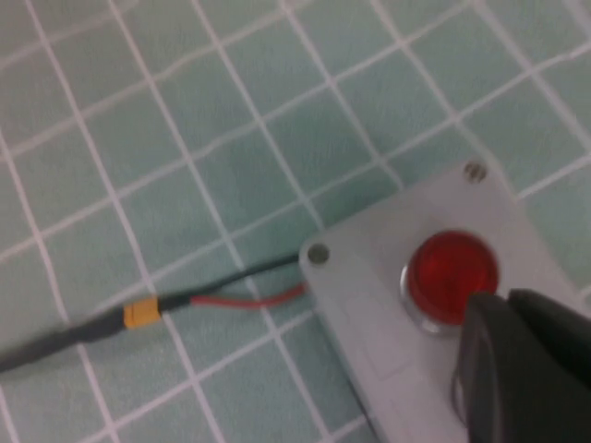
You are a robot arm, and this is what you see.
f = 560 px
> what is distance of the spot at pixel x=103, y=173 to the camera
Round it. Reply in plain English.
The z-distance from the camera to the spot at pixel x=103, y=173 is 28cm.
> How far is the spot at pixel x=186, y=84 from where the picture was taken? Round it. Reply in plain English.
From where the picture was taken, the spot at pixel x=186, y=84 is about 29cm away.
> Does the spot at pixel x=219, y=365 or the spot at pixel x=55, y=134 sit farther from the camera? Reply in plain English.
Of the spot at pixel x=219, y=365 and the spot at pixel x=55, y=134, the camera is farther from the spot at pixel x=55, y=134.
> Depth estimate for the spot at pixel x=41, y=238, please. Round it. Reply in plain English.
The distance between the lens and the spot at pixel x=41, y=238 is 27cm.
> Find the real distance, not the image one, between the spot at pixel x=103, y=173 and the spot at pixel x=55, y=134. Round it. Reply in plain English.
The direct distance between the spot at pixel x=103, y=173 and the spot at pixel x=55, y=134 works out to 4cm.
> Say the depth of the spot at pixel x=257, y=137. Round it. Reply in plain English.
The picture puts the spot at pixel x=257, y=137 at a depth of 27cm.
